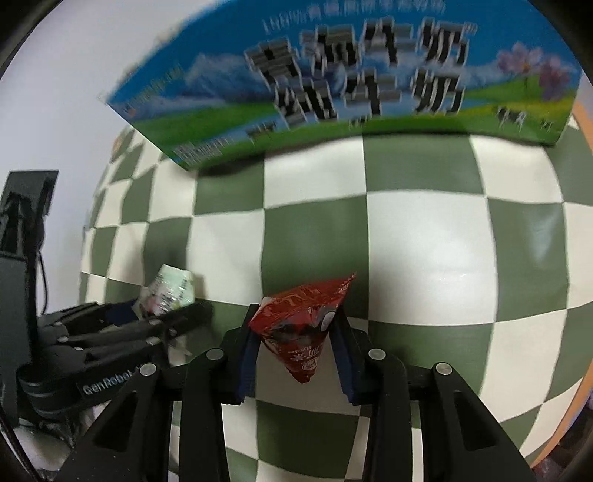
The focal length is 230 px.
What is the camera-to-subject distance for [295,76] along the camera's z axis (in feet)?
0.351

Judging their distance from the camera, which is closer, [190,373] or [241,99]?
[190,373]

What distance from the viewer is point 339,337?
0.089 meters

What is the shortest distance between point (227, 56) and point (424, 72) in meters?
0.113

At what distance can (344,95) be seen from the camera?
0.391 feet

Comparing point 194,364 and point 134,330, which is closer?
point 194,364

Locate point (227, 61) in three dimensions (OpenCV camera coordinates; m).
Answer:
(-0.038, -0.105, 0.093)

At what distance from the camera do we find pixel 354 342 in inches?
3.22

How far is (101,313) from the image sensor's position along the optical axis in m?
0.122

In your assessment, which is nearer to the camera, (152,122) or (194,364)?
(194,364)

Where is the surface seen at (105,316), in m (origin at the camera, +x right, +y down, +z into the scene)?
(-0.144, 0.051, 0.126)

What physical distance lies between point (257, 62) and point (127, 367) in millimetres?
175

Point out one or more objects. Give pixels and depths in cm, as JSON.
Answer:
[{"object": "red triangular snack packet", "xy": [304, 326], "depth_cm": 9.1}]

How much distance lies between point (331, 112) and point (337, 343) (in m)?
0.140

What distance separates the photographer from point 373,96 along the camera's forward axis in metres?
0.116

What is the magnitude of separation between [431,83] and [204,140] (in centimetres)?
17.3

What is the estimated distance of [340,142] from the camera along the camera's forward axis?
0.164m

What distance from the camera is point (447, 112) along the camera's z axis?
11.3 centimetres
